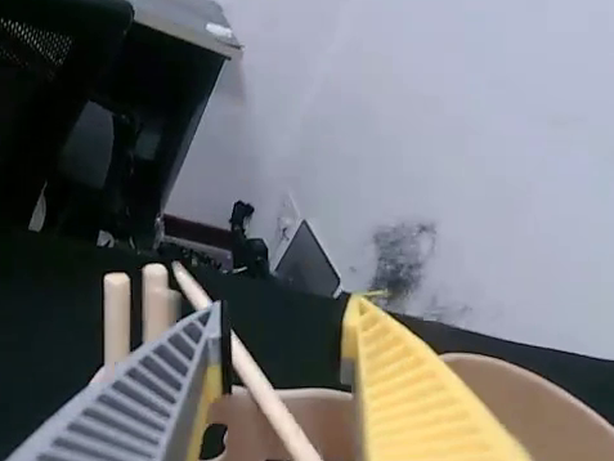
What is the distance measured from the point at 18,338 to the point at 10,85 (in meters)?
0.213

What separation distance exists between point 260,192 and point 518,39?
1.114 m

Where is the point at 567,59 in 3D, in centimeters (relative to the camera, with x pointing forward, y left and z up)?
(102.6, -44.1, 29.1)

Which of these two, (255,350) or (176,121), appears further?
(176,121)

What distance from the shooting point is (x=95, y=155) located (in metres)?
0.845

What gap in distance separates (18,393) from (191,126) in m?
1.621

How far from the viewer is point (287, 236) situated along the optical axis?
1.821m

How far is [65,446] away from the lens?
83 mm

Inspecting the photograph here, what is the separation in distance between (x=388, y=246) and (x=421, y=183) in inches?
6.56

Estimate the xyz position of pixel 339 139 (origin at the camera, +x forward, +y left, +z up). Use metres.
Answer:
(1.655, -0.091, 0.257)

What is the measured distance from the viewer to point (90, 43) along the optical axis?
0.429 meters

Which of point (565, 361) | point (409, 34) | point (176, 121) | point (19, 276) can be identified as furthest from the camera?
point (176, 121)

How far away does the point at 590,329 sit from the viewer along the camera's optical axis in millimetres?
903

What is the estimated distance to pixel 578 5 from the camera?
102.9cm

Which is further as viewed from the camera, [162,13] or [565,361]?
[162,13]

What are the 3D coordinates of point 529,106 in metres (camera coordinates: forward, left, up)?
(1.079, -0.398, 0.224)

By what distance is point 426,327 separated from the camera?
62.7 cm

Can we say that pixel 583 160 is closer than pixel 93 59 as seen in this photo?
No

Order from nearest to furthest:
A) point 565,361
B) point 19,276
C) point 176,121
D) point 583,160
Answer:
1. point 19,276
2. point 565,361
3. point 583,160
4. point 176,121

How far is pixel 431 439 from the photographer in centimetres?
9.0

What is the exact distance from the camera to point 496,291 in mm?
1067

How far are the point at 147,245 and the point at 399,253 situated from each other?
3.096 feet
